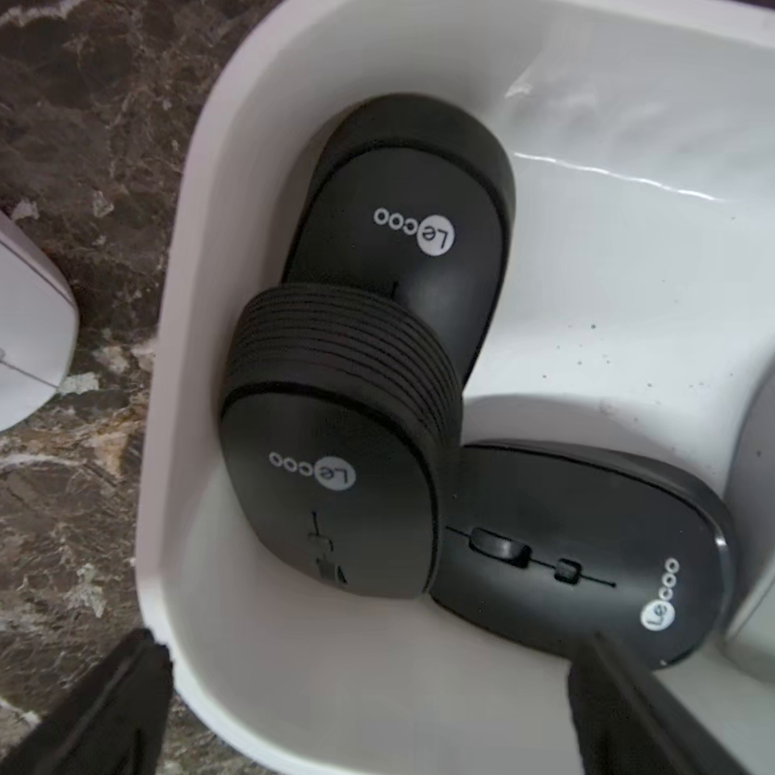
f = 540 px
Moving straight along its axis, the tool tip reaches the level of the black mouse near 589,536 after 0.05 m.
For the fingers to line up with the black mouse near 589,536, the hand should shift 0.06 m right.
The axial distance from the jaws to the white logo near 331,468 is 0.03 m.
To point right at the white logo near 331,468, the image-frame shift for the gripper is up.
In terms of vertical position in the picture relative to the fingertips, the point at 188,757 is further down.
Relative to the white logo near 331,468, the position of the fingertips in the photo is lower.
